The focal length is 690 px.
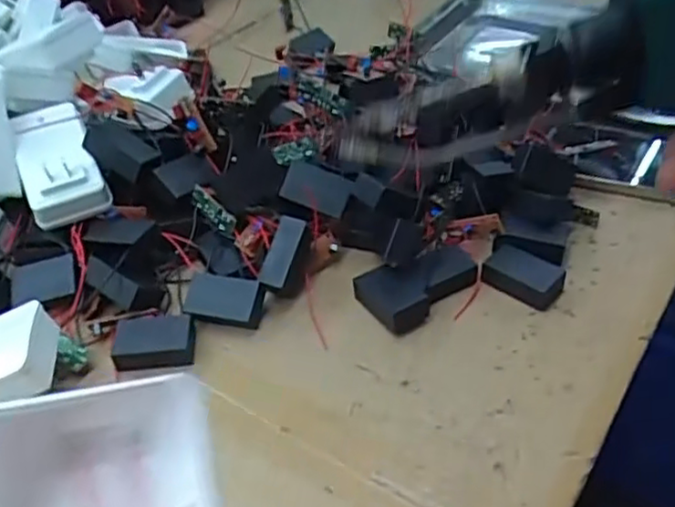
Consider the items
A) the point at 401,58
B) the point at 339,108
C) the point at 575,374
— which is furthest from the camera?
the point at 401,58

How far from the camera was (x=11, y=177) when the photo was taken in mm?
497

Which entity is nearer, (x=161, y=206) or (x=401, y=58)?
(x=161, y=206)

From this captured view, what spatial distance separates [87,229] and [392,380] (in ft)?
0.85

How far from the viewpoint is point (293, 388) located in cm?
41.9

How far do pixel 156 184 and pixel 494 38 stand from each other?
51.9cm

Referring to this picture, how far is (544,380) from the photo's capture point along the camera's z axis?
41.1 centimetres

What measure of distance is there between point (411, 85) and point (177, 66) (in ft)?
0.64

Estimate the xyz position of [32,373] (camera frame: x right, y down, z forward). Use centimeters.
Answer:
(-17.2, 6.8, 38.9)

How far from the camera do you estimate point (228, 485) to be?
0.37m

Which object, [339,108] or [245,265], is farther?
[339,108]

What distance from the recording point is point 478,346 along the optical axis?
0.43 meters

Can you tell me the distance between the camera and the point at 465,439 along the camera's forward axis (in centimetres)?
38.5

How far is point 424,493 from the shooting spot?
360 mm

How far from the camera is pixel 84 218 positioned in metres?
0.51

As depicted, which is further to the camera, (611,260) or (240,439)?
(611,260)

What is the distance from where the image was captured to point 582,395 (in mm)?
403

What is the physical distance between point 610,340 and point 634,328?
0.068 ft

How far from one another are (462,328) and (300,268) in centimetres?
12.0

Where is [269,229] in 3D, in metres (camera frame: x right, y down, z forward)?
(-0.048, -0.017, 0.488)

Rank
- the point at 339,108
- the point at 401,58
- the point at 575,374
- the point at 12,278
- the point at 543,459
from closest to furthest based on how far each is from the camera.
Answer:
the point at 543,459 → the point at 575,374 → the point at 12,278 → the point at 339,108 → the point at 401,58

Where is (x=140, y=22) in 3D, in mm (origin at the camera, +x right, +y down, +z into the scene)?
(-235, -276, 822)

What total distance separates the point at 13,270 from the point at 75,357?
0.09 meters
